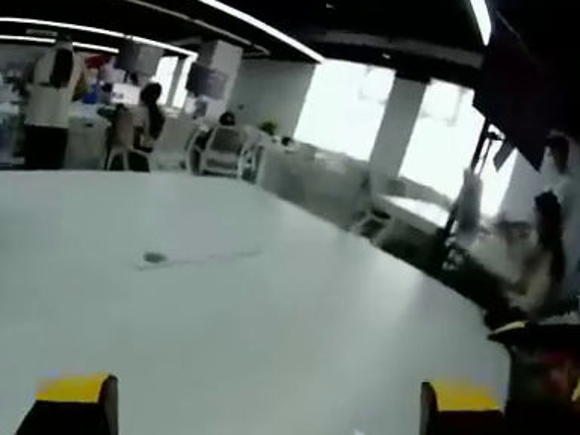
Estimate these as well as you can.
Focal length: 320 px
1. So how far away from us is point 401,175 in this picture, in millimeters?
approximately 4643 mm
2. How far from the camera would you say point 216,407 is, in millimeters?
approximately 273 mm
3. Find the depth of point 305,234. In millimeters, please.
approximately 894 mm
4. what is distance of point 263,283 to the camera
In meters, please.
approximately 0.553 m
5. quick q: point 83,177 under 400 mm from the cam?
no
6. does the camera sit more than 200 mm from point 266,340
yes
